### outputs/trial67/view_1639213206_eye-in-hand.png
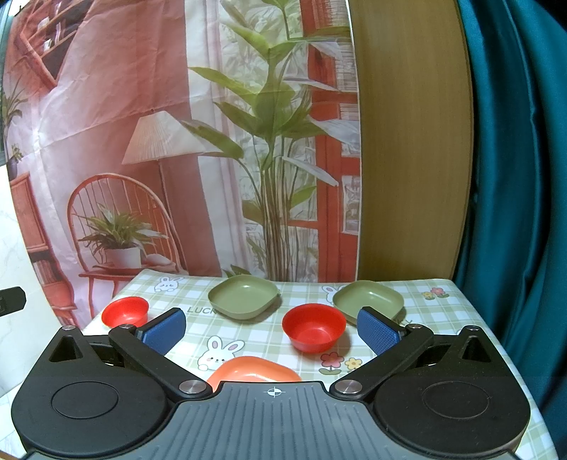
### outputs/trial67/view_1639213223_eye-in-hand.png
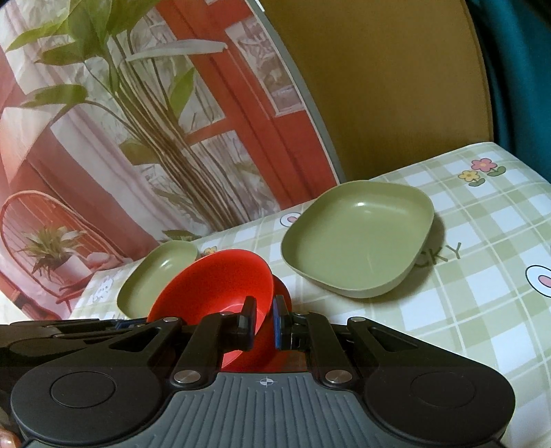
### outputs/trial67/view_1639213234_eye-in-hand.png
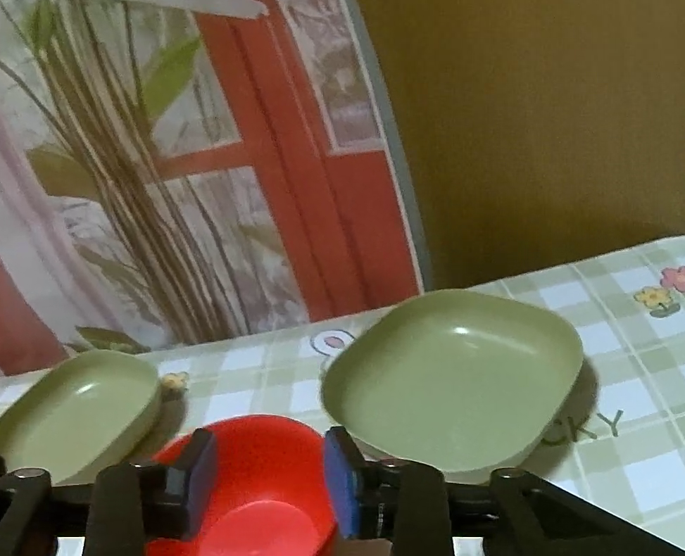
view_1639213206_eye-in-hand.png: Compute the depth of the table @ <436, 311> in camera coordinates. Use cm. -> 51.4
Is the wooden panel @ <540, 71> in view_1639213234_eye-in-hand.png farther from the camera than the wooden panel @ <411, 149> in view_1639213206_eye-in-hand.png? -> No
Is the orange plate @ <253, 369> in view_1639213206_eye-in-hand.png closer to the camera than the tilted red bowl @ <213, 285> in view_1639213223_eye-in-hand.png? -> No
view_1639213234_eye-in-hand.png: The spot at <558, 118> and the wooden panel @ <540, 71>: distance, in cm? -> 4.4
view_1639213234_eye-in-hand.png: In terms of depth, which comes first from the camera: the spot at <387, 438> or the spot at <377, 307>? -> spot at <387, 438>
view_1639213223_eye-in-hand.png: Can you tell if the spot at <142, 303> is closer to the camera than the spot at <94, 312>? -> Yes
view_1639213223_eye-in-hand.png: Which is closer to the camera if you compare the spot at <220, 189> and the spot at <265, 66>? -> spot at <265, 66>
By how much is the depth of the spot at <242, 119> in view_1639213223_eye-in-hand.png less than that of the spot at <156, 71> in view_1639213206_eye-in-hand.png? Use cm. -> 16.6
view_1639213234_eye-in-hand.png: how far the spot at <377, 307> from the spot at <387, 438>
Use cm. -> 18.0
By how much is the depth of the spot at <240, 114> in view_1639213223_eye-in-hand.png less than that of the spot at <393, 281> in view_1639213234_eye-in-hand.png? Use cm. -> 13.0
